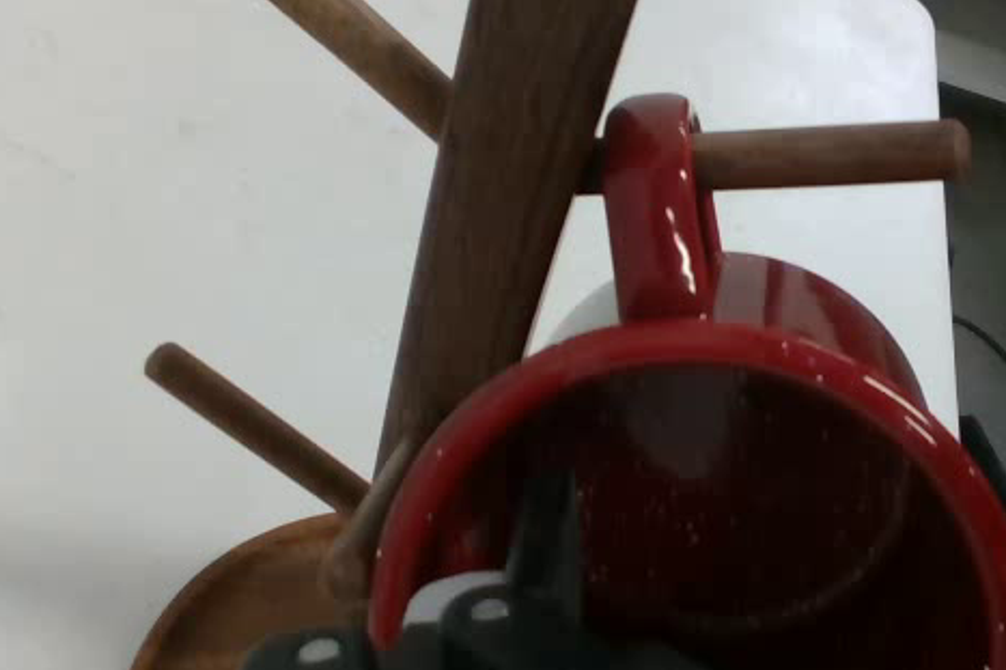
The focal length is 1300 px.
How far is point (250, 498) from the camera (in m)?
0.451
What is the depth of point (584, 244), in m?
0.560
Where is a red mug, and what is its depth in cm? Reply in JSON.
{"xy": [819, 468], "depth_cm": 25.9}
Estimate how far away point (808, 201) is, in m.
0.614
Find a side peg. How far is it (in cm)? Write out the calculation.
Pixel: (828, 158)
Edge pixels: (694, 163), (967, 149)
Apparent size = √((967 - 694)² + (163 - 149)²) = 273 px
True size ≈ 4.2 cm
Depth = focal length · true size / apparent size = 1300 · 4.2 / 273 = 20.0 cm
